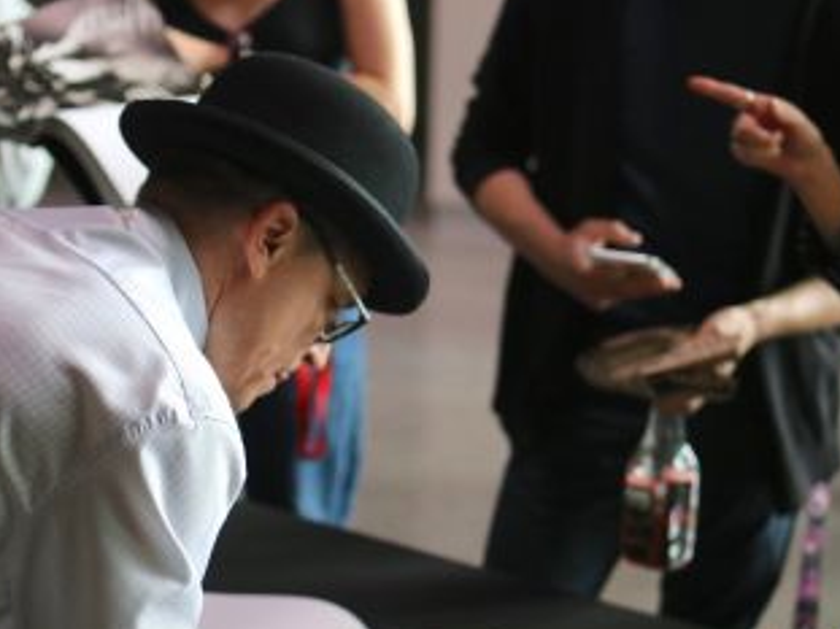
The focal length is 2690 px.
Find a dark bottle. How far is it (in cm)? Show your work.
Location: (660, 495)
Edge pixels: (654, 568), (668, 414)
Size in the image = √((668 − 654)² + (568 − 414)²) = 155 px
Actual size ≈ 17.2 cm
Depth = focal length × actual size / size in the image = 2690 × 17.2 / 155 = 298.5 cm
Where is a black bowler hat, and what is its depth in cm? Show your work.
Location: (306, 157)
Edge pixels: (136, 101), (425, 265)
Size in the image = √((425 − 136)² + (265 − 101)²) = 332 px
Actual size ≈ 28.6 cm
Depth = focal length × actual size / size in the image = 2690 × 28.6 / 332 = 231.7 cm
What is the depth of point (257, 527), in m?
3.206
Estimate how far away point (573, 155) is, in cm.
346.4
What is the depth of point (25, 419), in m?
2.154
